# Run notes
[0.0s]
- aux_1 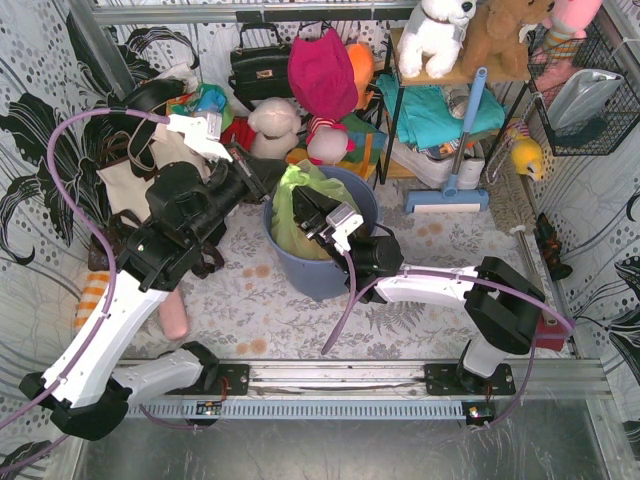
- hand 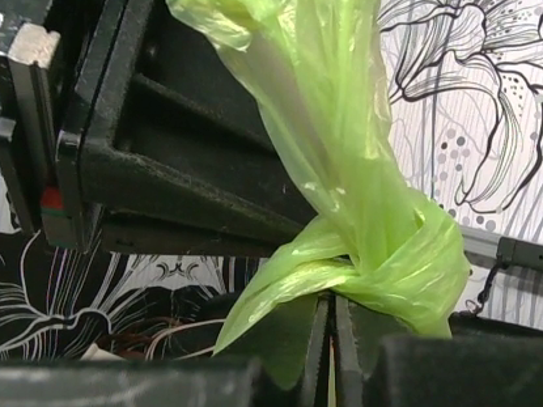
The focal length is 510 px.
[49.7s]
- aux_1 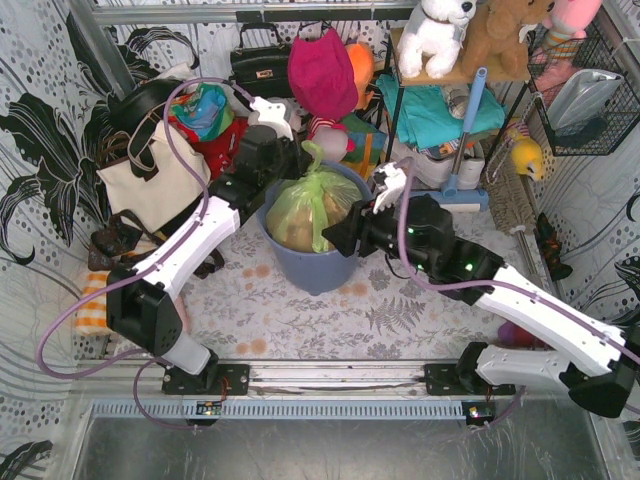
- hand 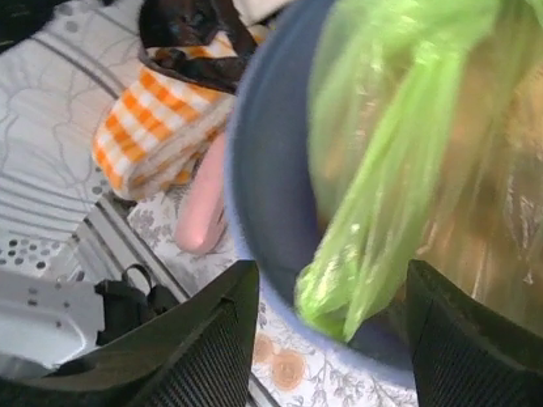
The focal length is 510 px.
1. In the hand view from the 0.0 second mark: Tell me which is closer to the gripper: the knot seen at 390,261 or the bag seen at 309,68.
The knot.
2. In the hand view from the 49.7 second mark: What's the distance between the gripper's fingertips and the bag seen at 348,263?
About 1.7 centimetres.
